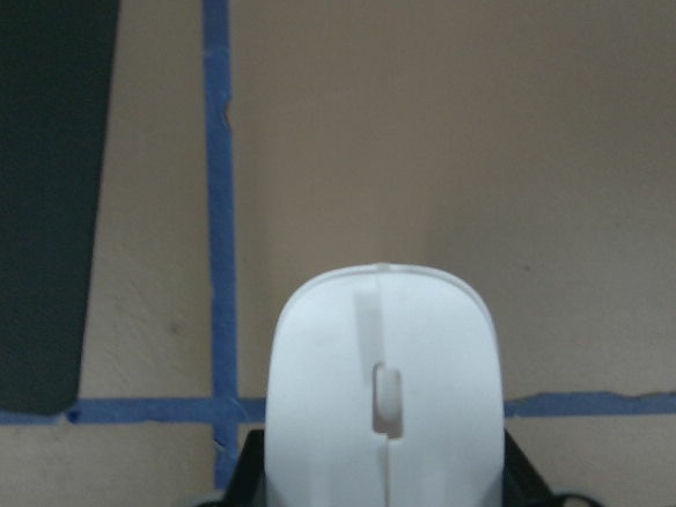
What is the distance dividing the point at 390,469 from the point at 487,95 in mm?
151

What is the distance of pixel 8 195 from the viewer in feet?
0.665

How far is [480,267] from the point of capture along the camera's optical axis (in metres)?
0.216

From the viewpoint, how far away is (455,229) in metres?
0.215

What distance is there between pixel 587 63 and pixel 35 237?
22.6 centimetres

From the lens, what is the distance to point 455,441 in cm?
12.6

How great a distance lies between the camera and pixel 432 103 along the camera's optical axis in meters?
0.212

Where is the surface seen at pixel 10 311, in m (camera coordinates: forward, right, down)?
(0.205, -0.125, 0.022)

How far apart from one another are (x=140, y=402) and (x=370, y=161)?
130 mm

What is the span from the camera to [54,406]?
0.207m

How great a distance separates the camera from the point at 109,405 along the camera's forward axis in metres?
0.209

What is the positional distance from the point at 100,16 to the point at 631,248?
0.226 meters

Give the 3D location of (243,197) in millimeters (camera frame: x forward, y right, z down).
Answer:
(209, -37, -22)

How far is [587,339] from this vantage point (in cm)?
22.0

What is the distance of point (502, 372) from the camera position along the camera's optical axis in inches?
8.57

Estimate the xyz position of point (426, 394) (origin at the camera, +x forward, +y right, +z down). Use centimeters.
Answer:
(12.6, 2.1, 3.3)

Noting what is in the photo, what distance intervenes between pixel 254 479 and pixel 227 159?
0.124 metres

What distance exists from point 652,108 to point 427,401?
0.168m
